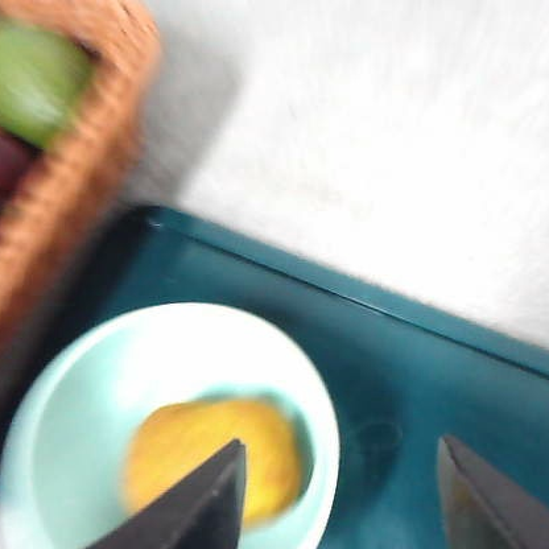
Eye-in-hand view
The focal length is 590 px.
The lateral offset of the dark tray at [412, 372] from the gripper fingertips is 1.3 inches to the right.
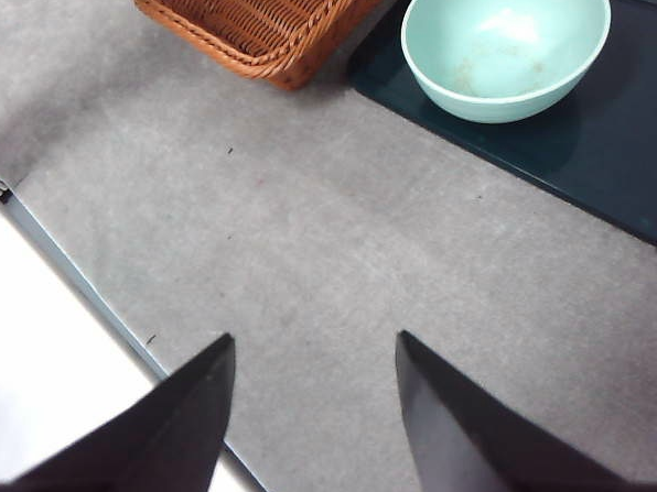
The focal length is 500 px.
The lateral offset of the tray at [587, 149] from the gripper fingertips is 6.9 inches to the right.
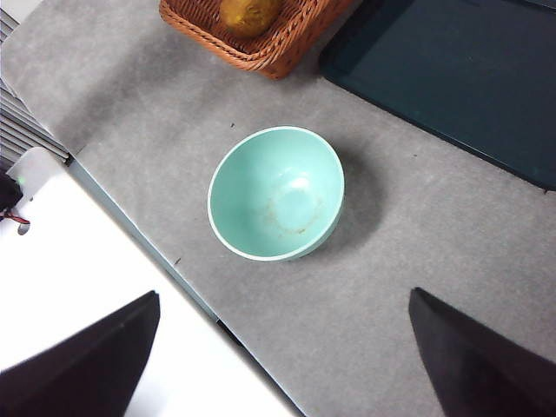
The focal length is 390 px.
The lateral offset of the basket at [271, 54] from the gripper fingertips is 0.5 inches to the left.
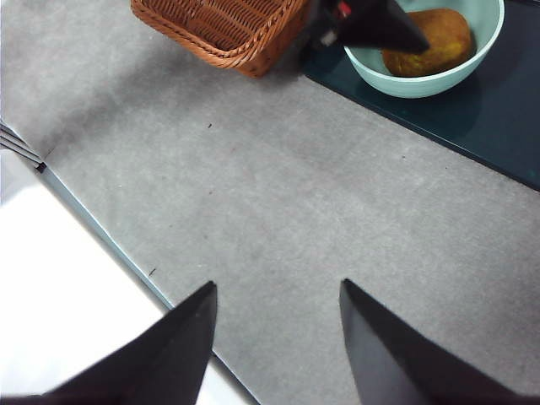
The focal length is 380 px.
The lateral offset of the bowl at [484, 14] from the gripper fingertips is 6.4 inches to the right.
